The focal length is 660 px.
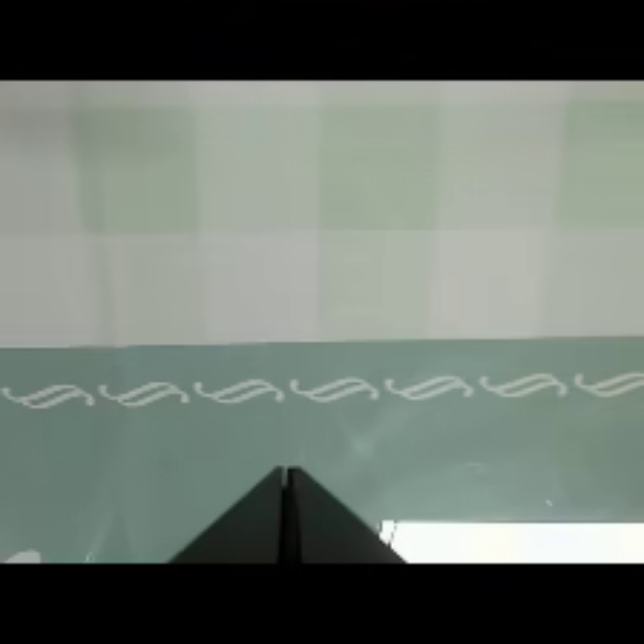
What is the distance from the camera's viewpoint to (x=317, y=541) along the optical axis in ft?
0.463

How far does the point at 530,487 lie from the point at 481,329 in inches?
2.85

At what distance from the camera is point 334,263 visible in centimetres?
23.8

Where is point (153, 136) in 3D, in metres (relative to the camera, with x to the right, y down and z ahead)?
(-0.042, -0.074, 0.220)

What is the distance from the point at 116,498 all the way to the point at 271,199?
13.4cm

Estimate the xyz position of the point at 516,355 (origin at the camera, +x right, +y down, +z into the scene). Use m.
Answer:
(0.091, -0.001, 0.253)

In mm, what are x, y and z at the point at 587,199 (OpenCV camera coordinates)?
(110, -56, 235)

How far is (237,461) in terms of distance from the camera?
0.870 feet

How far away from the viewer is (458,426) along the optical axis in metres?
0.264

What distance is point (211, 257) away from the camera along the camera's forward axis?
0.235 m

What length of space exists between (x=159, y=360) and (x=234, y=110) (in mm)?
93

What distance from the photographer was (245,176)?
0.738 feet

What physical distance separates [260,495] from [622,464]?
0.175 m

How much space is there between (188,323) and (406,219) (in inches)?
3.43

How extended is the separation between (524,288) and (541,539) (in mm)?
109

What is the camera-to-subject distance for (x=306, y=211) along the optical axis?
231 mm

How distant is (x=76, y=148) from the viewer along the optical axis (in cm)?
22.0

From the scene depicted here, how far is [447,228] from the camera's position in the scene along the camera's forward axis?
0.235 metres
